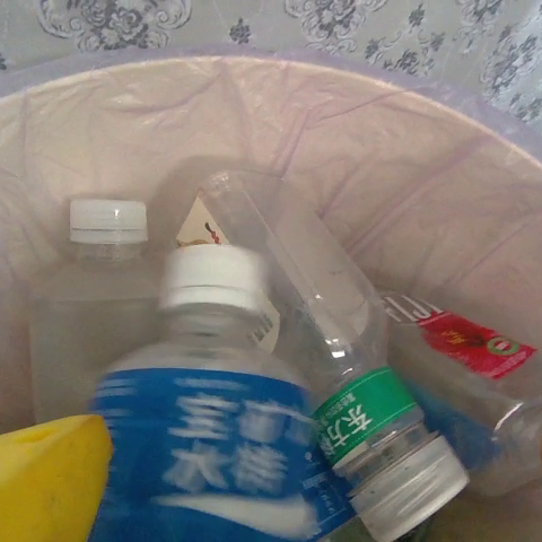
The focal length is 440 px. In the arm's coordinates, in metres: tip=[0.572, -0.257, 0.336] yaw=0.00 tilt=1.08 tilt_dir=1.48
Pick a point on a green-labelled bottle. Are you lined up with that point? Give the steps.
Green-labelled bottle: at (370, 420)
Spot straight below the gripper: (302, 475)
Gap right in the image ~ 0.025 m
Gap up in the image ~ 0.023 m
Image right, in the arm's axes = (cos(yaw), sin(yaw)) = (cos(0.00), sin(0.00)) = (1.000, 0.000)
Image up, in the arm's axes = (-sin(yaw), cos(yaw)) = (0.000, 1.000)
Move = gap right * image right + gap up * image up = 0.025 * (1.000, 0.000) + 0.023 * (0.000, 1.000) = (0.025, 0.023) m
Target = tip + move = (0.572, -0.257) + (0.025, 0.023) = (0.597, -0.234) m
Length of the move = sqrt(0.025**2 + 0.023**2) = 0.034 m
Lined up (within 0.02 m)? 0.034 >= 0.02, so no
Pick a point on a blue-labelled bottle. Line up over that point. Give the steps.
Blue-labelled bottle: at (204, 452)
Spot straight below the gripper: (302, 475)
Gap right in the image ~ -0.027 m
Gap up in the image ~ 0.002 m
Image right, in the arm's axes = (cos(yaw), sin(yaw)) = (cos(0.00), sin(0.00)) = (1.000, 0.000)
Image up, in the arm's axes = (-sin(yaw), cos(yaw)) = (0.000, 1.000)
Move = gap right * image right + gap up * image up = -0.027 * (1.000, 0.000) + 0.002 * (0.000, 1.000) = (-0.027, 0.002) m
Target = tip + move = (0.572, -0.257) + (-0.027, 0.002) = (0.545, -0.255) m
Length of the move = sqrt((-0.027)**2 + 0.002**2) = 0.027 m
Lined up already (within 0.02 m)? 0.027 >= 0.02, so no
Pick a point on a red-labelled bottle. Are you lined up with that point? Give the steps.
Red-labelled bottle: at (464, 340)
Spot straight below the gripper: (302, 475)
Gap right in the image ~ 0.075 m
Gap up in the image ~ 0.065 m
Image right, in the arm's axes = (cos(yaw), sin(yaw)) = (cos(0.00), sin(0.00)) = (1.000, 0.000)
Image up, in the arm's axes = (-sin(yaw), cos(yaw)) = (0.000, 1.000)
Move = gap right * image right + gap up * image up = 0.075 * (1.000, 0.000) + 0.065 * (0.000, 1.000) = (0.075, 0.065) m
Target = tip + move = (0.572, -0.257) + (0.075, 0.065) = (0.647, -0.192) m
Length of the move = sqrt(0.075**2 + 0.065**2) = 0.099 m
Lined up (within 0.02 m)? 0.099 >= 0.02, so no
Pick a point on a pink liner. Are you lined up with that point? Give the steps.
Pink liner: at (459, 147)
Spot straight below the gripper: (302, 475)
Gap right in the image ~ 0.059 m
Gap up in the image ~ 0.123 m
Image right, in the arm's axes = (cos(yaw), sin(yaw)) = (cos(0.00), sin(0.00)) = (1.000, 0.000)
Image up, in the arm's axes = (-sin(yaw), cos(yaw)) = (0.000, 1.000)
Move = gap right * image right + gap up * image up = 0.059 * (1.000, 0.000) + 0.123 * (0.000, 1.000) = (0.059, 0.123) m
Target = tip + move = (0.572, -0.257) + (0.059, 0.123) = (0.631, -0.134) m
Length of the move = sqrt(0.059**2 + 0.123**2) = 0.136 m
Lined up (within 0.02 m)? 0.136 >= 0.02, so no
